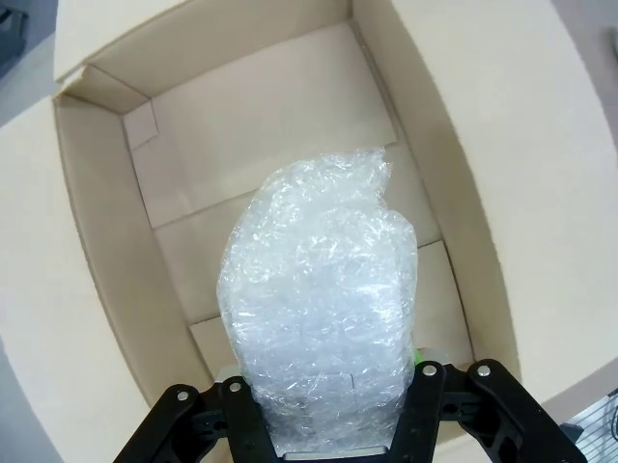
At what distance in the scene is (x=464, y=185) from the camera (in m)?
0.201

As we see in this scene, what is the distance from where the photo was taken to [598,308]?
177mm

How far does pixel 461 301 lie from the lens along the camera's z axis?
11.34 inches

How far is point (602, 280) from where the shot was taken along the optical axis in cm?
17.5

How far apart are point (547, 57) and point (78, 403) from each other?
0.420m

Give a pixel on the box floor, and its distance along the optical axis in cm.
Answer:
(262, 126), 29.4 cm

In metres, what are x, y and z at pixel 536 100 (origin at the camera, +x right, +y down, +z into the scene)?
(0.141, -0.084, 0.172)

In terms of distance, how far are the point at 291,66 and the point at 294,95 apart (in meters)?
0.030

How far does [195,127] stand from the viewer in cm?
29.9

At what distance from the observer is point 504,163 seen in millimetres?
179

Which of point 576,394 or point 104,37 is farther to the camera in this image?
point 576,394

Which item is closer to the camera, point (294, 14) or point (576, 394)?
point (294, 14)

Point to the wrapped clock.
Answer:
(323, 309)

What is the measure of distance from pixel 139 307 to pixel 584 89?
1.197 ft

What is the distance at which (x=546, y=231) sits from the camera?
0.179m

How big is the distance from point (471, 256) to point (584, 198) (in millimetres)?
92

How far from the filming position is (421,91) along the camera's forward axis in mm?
205

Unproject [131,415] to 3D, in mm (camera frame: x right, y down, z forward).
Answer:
(-131, 134, 213)
